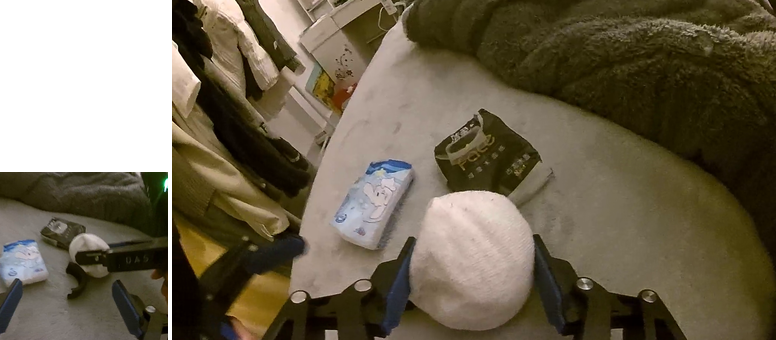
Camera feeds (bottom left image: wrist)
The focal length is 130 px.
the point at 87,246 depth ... 178 millimetres
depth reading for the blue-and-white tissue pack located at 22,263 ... 158 millimetres
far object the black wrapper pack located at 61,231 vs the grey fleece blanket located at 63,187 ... The grey fleece blanket
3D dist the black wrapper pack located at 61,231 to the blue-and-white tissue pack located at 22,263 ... 89 millimetres
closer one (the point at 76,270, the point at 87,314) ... The point at 87,314
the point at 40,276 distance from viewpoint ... 155 millimetres
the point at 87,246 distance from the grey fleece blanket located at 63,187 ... 199 millimetres
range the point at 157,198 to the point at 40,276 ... 155 millimetres
